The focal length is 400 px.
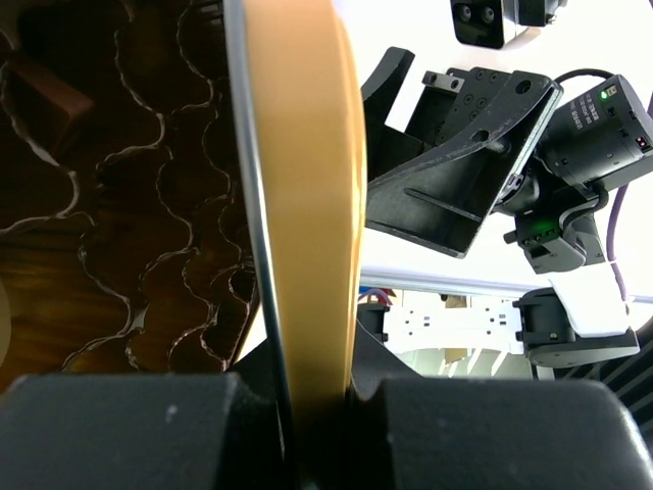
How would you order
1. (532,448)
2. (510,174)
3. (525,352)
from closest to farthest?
(532,448) → (510,174) → (525,352)

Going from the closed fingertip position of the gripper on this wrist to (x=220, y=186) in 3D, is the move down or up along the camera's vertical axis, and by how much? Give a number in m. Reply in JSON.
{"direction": "up", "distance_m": 0.047}

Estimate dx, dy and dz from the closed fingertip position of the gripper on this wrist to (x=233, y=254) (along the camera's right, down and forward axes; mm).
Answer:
(-48, -14, 68)

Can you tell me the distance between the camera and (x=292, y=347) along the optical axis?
62mm

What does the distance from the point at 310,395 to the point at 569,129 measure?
28.8 cm

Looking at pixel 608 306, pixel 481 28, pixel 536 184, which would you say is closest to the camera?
pixel 481 28

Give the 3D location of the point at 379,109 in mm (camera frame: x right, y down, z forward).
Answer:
(36, -97, 281)

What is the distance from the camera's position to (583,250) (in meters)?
0.334

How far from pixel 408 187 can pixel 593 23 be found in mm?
550

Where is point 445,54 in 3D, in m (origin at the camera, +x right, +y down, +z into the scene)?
(0.178, -0.290, 0.599)

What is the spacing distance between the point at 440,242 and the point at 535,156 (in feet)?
0.416

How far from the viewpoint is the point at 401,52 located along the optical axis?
276 mm

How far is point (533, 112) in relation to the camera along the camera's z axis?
0.202 m

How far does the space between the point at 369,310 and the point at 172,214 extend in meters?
0.508

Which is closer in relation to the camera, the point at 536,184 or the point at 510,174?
the point at 510,174

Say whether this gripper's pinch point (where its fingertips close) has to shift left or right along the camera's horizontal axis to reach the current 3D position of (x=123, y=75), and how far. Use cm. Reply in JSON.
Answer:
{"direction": "left", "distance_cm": 6.1}

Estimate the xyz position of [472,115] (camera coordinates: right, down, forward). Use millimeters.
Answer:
(86, -78, 236)

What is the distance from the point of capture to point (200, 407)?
3.1 centimetres

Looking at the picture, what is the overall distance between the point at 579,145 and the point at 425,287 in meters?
0.675

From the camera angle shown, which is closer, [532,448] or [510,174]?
[532,448]

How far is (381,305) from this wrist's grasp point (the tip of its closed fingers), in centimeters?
49.7

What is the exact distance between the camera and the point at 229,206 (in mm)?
204

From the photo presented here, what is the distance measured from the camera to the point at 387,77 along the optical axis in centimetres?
27.4

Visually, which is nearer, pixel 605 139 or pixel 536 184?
pixel 605 139

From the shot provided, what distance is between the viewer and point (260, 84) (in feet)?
0.167

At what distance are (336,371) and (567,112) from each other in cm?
28.9

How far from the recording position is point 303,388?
0.211 ft
